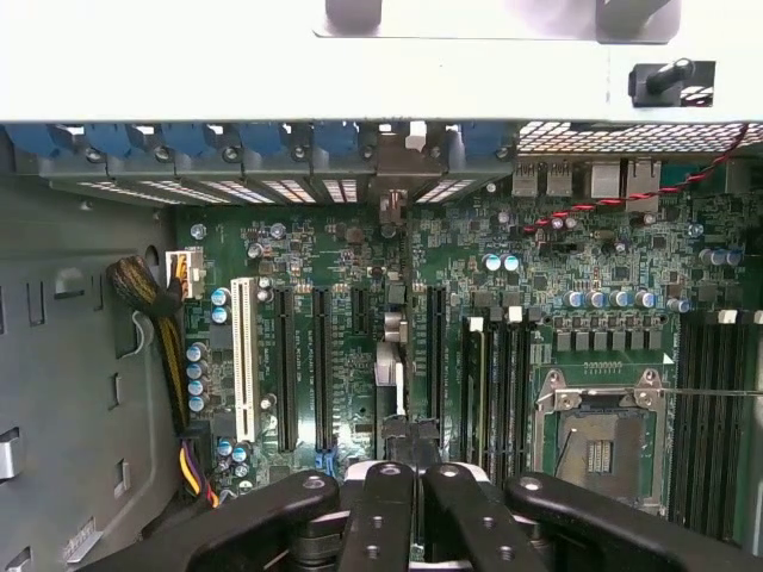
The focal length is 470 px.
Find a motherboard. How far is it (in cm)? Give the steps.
Location: (550, 342)
Edge pixels: (187, 352), (748, 359)
Apparent size = √((748 - 187)² + (359 - 352)²) = 561 px
True size ≈ 31.3 cm
Distance = focal length · true size / apparent size = 470 · 31.3 / 561 = 26.2 cm
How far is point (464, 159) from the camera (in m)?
0.143
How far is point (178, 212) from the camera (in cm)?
24.6
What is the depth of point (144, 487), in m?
0.221
